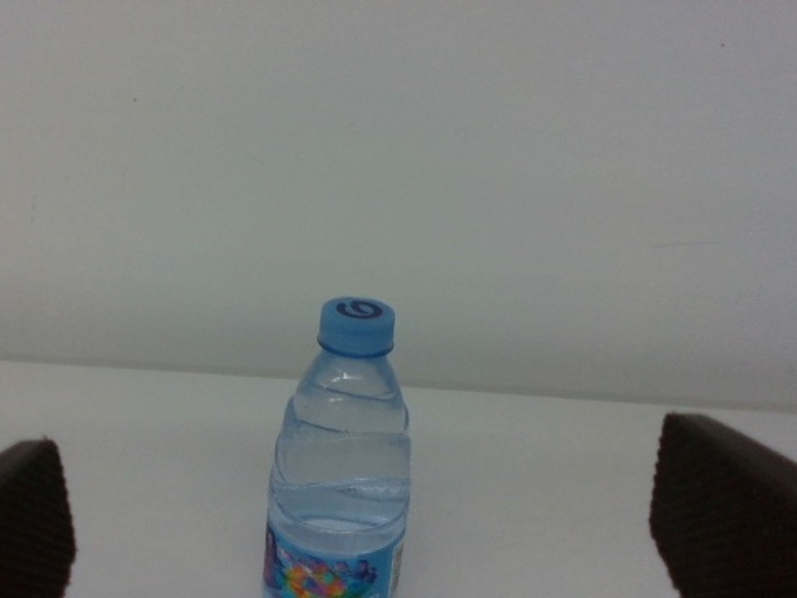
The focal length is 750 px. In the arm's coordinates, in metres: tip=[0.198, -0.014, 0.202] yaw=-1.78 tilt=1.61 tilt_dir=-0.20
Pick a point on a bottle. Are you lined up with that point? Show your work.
Bottle: pixel (341, 459)
Where the gripper would land, going straight down: below the image
Error right in the image: about 0.007 m
Error up in the image: about 0.207 m
Image right, in the arm's axes = (cos(yaw), sin(yaw)) = (cos(-1.78), sin(-1.78)) = (-0.208, -0.978)
Image up, in the arm's axes = (-sin(yaw), cos(yaw)) = (0.978, -0.208)
Move = error right * image right + error up * image up = 0.007 * (-0.208, -0.978) + 0.207 * (0.978, -0.208) = (0.201, -0.050) m
Goal = tip + move = (0.198, -0.014) + (0.201, -0.050) = (0.399, -0.064) m
Distance to move = sqrt(0.201^2 + (-0.050)^2) = 0.207 m
Lined up (within 0.02 m)? 0.207 >= 0.02, so no
